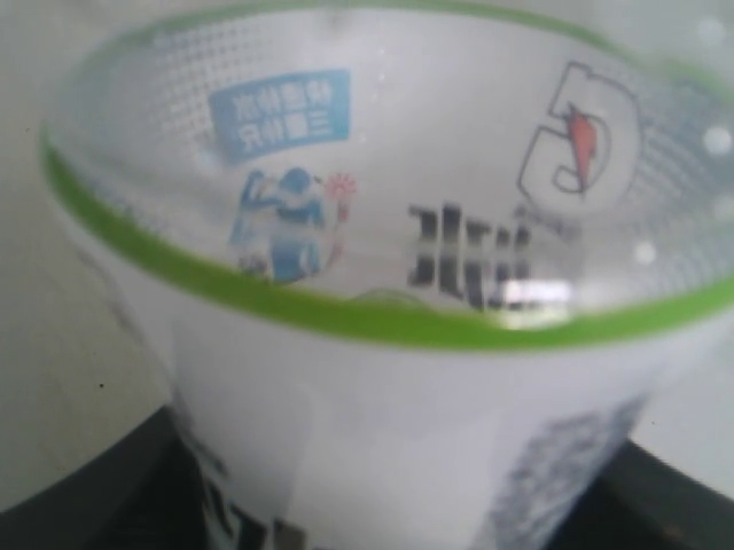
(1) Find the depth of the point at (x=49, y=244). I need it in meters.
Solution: 0.22 meters
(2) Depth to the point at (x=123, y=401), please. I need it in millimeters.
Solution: 179 millimeters
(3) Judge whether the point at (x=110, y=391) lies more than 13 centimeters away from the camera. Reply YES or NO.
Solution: YES
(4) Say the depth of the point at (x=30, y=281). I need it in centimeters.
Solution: 20 centimeters
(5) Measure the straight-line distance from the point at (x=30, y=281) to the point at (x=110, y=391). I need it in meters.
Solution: 0.06 meters
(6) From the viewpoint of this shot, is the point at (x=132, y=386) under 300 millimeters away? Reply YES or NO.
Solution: YES
